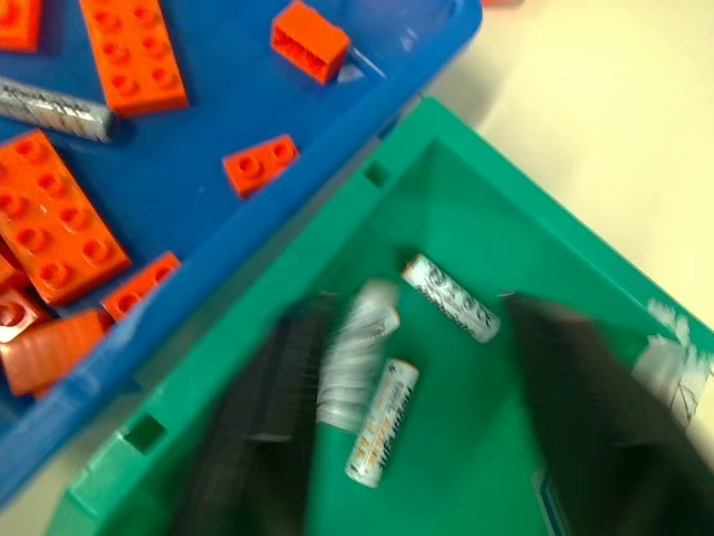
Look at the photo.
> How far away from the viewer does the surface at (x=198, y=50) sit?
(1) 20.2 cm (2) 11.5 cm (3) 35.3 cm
(1) 20.2 cm
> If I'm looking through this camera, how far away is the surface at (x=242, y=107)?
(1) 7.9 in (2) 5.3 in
(1) 7.9 in
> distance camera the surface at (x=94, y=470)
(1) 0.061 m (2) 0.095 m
(2) 0.095 m
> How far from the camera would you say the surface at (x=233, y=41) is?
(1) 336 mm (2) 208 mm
(2) 208 mm
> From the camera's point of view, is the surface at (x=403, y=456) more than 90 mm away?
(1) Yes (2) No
(1) Yes
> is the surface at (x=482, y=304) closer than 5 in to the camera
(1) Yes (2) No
(2) No
